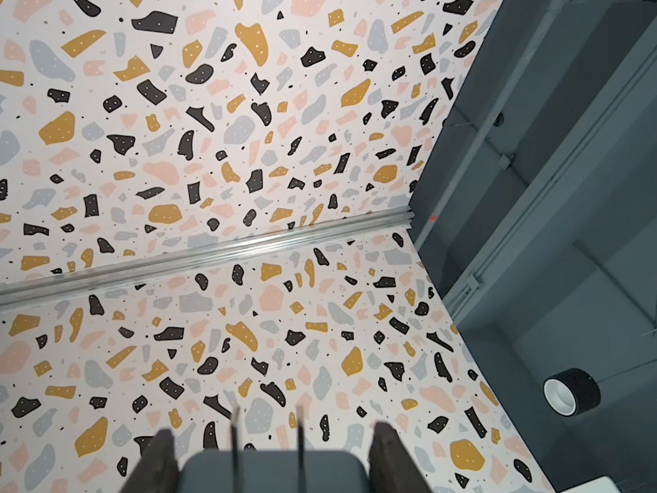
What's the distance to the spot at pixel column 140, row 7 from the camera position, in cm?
Its depth is about 49.0 centimeters.
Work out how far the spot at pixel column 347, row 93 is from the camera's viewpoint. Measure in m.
It's about 0.768 meters away.
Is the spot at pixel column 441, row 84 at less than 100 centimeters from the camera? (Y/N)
Y
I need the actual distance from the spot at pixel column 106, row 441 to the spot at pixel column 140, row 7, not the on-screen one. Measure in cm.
My estimate is 63.1 centimeters.
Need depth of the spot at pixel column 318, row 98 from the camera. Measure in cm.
74.3 centimeters.
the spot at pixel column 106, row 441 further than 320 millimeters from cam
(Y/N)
Y
